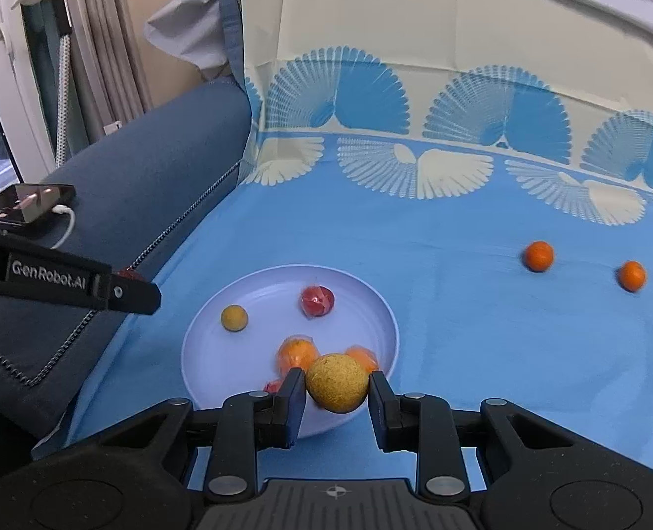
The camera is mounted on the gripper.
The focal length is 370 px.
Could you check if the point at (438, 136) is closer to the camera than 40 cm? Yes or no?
no
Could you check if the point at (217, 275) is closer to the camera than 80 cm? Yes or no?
yes
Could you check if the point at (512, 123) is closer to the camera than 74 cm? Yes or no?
yes
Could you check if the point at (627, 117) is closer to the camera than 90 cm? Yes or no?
yes
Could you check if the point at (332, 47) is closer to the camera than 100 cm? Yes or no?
yes
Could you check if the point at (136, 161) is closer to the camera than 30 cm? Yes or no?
no
